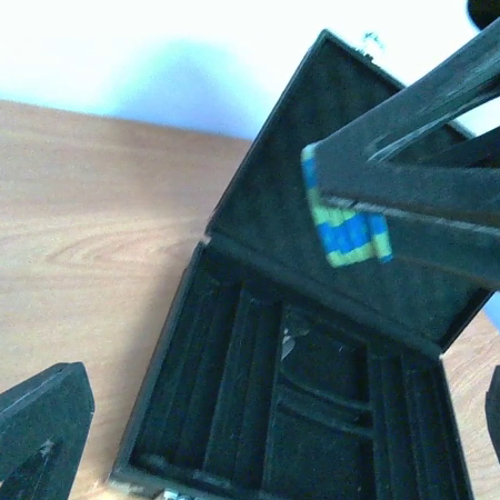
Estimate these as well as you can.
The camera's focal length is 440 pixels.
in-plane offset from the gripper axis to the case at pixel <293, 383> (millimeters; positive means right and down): (5, 193)
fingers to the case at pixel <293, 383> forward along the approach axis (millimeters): 205
